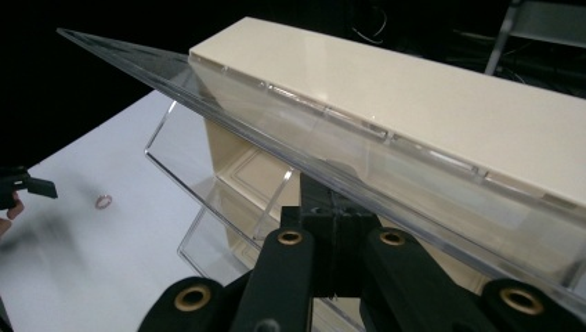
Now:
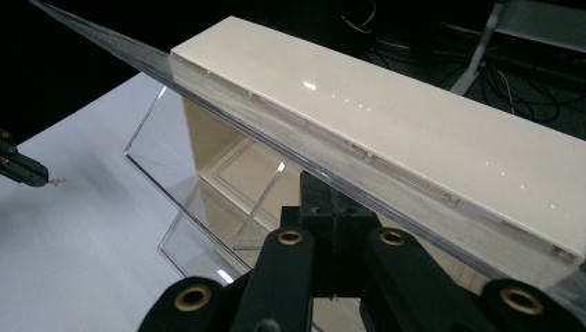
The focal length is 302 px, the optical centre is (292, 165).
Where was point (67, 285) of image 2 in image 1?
[89, 291]
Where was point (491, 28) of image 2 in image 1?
[506, 32]
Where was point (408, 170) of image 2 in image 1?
[431, 146]
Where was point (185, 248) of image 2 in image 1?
[204, 251]
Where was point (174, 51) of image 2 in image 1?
[193, 51]
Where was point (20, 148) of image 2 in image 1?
[47, 161]
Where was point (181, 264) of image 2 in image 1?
[200, 266]
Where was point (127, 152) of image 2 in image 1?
[148, 150]
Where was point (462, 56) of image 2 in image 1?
[477, 62]
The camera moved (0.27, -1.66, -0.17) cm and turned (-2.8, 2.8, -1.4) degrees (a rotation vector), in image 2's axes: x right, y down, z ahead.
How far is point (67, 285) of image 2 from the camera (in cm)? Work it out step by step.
Same point in image 1: (89, 291)
Lens distortion: small
With the camera's turn undone = (89, 291) rotated by (2.8, -2.8, 1.4) degrees = (68, 273)
Parallax in y = 273 - 285 = -12 px
Pixels from centre = 273 - 165 = 108 px
Depth = (focal length · move down - pixels from centre · move ahead) / parallax = (302 · (-1.66) - 108 · (-0.17)) / (-12) = (-501.32 - (-18.36)) / (-12) = -482.96 / (-12) = 40.2 cm
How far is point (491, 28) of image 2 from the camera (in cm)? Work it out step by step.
Same point in image 1: (506, 32)
Lens distortion: small
With the camera's turn undone = (506, 32) rotated by (2.8, -2.8, 1.4) degrees = (492, 24)
Parallax in y = 24 - 28 = -4 px, too small to triangulate
Depth by eye ≈ 121.7 cm
